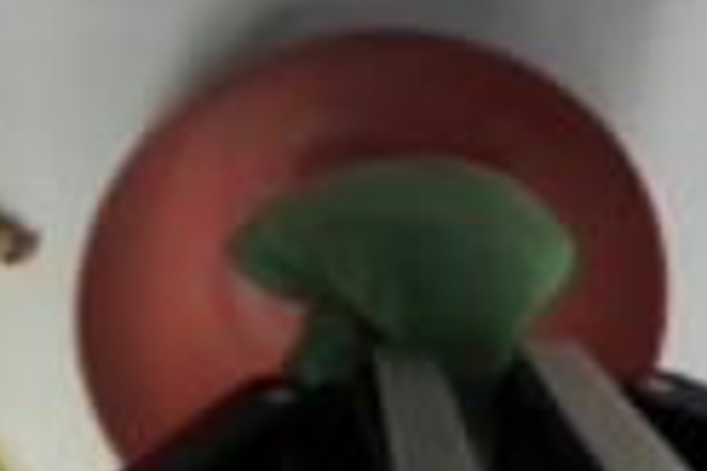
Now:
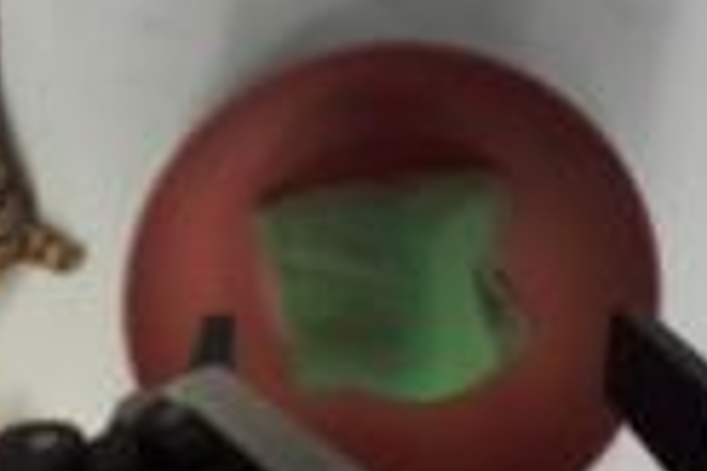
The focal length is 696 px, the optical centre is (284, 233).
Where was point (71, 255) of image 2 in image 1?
[22, 244]
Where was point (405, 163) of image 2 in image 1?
[389, 156]
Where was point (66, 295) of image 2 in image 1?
[17, 286]
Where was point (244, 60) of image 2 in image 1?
[214, 35]
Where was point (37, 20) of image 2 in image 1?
out of view
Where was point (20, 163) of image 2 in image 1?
out of view
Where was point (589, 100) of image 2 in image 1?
[589, 90]
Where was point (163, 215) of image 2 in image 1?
[121, 216]
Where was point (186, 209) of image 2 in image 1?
[147, 207]
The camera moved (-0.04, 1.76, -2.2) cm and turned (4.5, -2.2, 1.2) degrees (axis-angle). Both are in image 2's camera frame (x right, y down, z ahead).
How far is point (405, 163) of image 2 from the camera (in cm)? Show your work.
In image 1: (389, 156)
Lens distortion: small
With the camera's turn undone = (389, 156) rotated by (-4.5, 2.2, -1.2) degrees = (415, 208)
Shift in y = 208 - 163 = 45 px
Pixels from centre = 208 - 233 = -25 px
Depth = (focal length * move down - pixels from centre * move ahead) / shift = (696 * 1.76 - (-25) * (-2.2)) / 45 = (1224.96 - 55) / 45 = 1169.96 / 45 = 26.0 cm
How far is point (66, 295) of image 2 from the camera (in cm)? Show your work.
In image 1: (17, 286)
Lens distortion: small
With the camera's turn undone = (17, 286) rotated by (-4.5, 2.2, -1.2) degrees = (47, 346)
Shift in y = 346 - 295 = 51 px
Pixels from centre = 346 - 233 = 113 px
Depth = (focal length * move down - pixels from centre * move ahead) / shift = (696 * 1.76 - 113 * (-2.2)) / 51 = (1224.96 - (-248.6)) / 51 = 1473.56 / 51 = 28.9 cm
